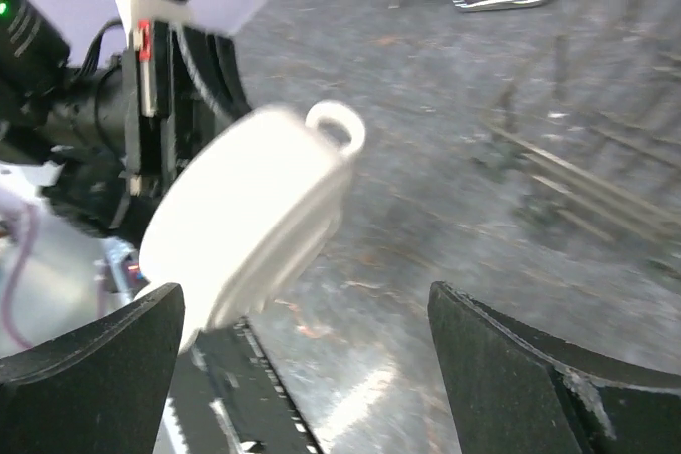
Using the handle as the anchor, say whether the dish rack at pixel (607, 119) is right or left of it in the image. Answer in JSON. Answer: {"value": "right"}
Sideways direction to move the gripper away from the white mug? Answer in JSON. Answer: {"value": "right"}
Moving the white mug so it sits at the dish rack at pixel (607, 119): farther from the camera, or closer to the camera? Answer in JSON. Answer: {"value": "farther"}
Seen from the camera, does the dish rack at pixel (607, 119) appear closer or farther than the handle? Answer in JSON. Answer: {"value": "farther"}
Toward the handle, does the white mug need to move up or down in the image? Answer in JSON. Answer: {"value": "up"}
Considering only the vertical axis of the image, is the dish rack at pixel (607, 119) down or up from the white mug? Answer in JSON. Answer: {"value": "up"}
